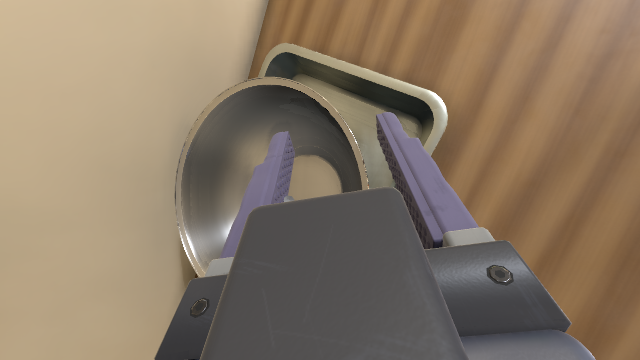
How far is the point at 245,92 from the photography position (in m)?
0.297

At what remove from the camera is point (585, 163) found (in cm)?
25.5

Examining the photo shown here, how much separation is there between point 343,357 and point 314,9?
0.456 m

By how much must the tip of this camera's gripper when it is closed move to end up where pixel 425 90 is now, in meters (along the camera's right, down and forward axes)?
(0.104, -0.066, 0.110)

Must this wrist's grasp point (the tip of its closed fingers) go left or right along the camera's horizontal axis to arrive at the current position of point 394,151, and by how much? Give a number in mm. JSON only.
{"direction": "right", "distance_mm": 26}

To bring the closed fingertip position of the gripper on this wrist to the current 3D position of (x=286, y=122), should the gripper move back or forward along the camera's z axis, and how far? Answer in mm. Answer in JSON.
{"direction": "forward", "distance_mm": 189}

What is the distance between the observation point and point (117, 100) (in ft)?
0.994

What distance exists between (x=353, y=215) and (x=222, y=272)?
2.09 inches

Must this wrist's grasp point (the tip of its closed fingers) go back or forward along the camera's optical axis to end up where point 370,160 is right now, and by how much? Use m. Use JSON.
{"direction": "forward", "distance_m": 0.183}

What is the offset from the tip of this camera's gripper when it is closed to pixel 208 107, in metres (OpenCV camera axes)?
(-0.143, -0.058, 0.146)

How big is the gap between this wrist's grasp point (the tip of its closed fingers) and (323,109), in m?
0.111

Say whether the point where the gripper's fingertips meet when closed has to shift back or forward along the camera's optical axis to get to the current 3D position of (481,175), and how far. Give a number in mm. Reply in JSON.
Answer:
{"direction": "forward", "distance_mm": 129}

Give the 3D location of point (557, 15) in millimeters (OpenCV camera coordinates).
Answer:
(243, -168, 265)

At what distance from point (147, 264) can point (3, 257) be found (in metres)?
0.165

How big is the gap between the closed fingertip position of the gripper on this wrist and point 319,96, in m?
0.093

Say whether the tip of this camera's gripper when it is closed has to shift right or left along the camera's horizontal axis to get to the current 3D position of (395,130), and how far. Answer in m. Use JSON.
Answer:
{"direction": "right", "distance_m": 0.031}

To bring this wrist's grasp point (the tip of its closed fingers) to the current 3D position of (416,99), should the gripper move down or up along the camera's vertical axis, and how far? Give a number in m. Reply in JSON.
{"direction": "up", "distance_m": 0.059}

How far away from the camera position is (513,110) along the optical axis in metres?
0.281

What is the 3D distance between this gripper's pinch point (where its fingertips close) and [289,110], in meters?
0.182

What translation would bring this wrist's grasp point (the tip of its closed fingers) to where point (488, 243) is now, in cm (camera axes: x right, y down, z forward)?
(3.0, 4.4, -10.6)
